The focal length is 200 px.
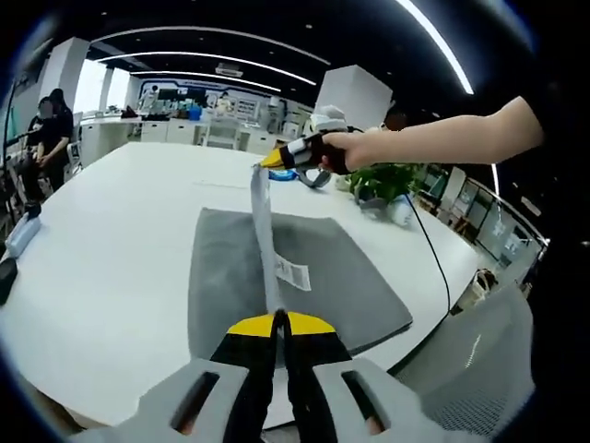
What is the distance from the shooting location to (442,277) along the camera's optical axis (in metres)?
0.471

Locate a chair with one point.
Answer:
(479, 369)

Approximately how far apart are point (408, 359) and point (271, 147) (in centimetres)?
297.7

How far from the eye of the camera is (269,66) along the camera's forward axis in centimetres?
377.9

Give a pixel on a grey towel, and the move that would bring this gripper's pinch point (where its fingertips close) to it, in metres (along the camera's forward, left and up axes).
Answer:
[304, 277], offset (0.196, -0.031, -0.038)

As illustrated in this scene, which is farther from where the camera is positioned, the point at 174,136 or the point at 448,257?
the point at 174,136

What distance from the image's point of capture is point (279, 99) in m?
5.162

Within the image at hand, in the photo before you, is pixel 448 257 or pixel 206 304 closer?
pixel 206 304

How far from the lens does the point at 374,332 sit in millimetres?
245

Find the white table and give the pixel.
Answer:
(111, 240)

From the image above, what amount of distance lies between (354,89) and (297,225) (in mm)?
3532

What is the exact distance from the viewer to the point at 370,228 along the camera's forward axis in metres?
0.618

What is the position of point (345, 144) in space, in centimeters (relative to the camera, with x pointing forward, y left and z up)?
(31.0, -10.1, 14.0)

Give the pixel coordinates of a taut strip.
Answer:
(261, 231)

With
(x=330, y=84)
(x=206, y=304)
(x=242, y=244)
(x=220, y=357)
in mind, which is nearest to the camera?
(x=220, y=357)

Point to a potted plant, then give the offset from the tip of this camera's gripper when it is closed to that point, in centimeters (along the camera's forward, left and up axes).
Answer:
(378, 181), offset (63.1, -39.0, 23.5)

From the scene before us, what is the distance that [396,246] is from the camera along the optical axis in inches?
21.74

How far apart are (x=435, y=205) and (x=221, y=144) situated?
285.5 cm

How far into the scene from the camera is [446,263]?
57.4 centimetres

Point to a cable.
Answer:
(437, 260)

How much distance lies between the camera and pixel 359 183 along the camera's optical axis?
32.29 inches

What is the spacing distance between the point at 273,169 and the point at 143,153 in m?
0.690

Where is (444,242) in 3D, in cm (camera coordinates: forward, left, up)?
(83.4, -88.9, -9.9)
